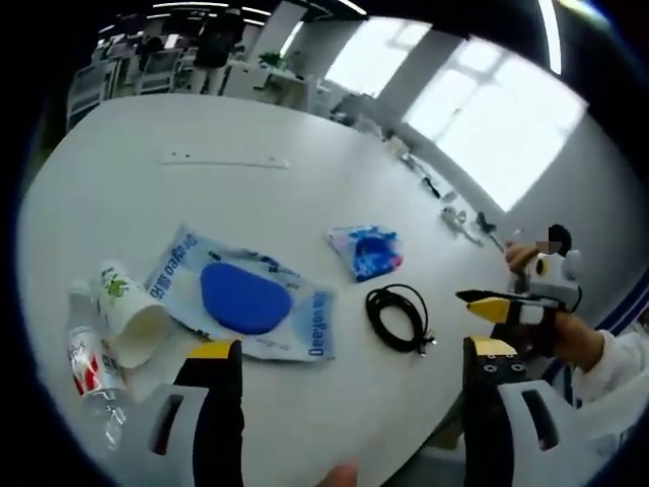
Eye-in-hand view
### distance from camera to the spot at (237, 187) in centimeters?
33.7 centimeters

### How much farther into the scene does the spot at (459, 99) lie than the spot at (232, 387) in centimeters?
172.7 centimeters

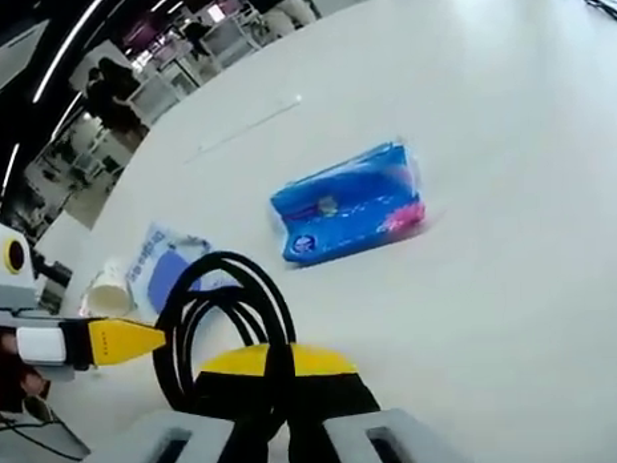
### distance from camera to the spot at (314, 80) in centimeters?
47.1 centimeters

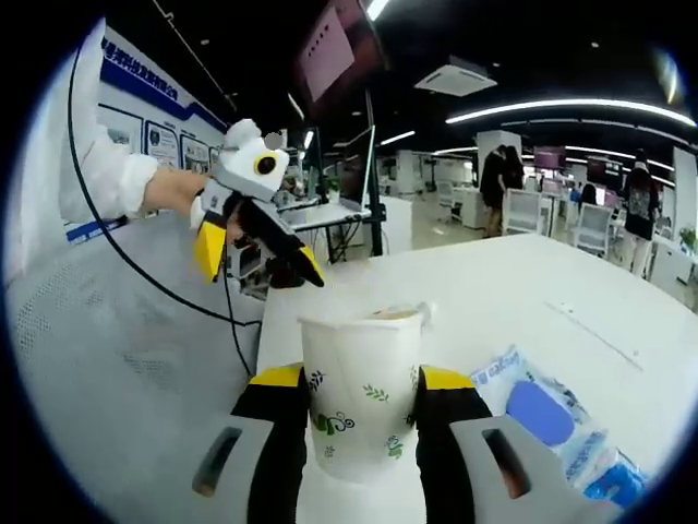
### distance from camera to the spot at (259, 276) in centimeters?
199.8 centimeters

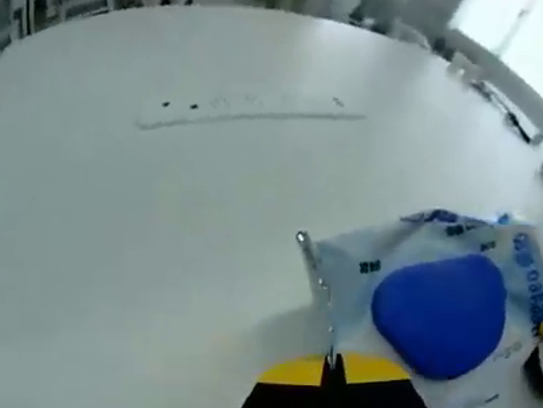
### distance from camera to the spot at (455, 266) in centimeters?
14.6 centimeters

